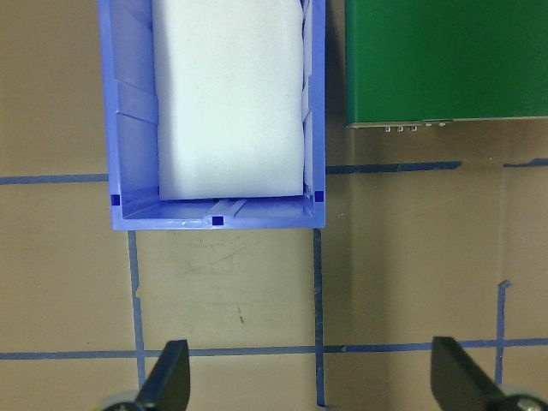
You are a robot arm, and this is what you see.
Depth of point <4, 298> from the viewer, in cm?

52.9 centimeters

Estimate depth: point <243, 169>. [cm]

46.7 centimeters

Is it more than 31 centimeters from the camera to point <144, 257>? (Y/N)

Y

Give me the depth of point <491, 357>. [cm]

52.2 centimeters

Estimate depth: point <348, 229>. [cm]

50.6 centimeters

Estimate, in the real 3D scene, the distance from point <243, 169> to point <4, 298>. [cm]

37.2 centimeters

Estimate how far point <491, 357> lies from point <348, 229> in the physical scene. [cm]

25.8 centimeters

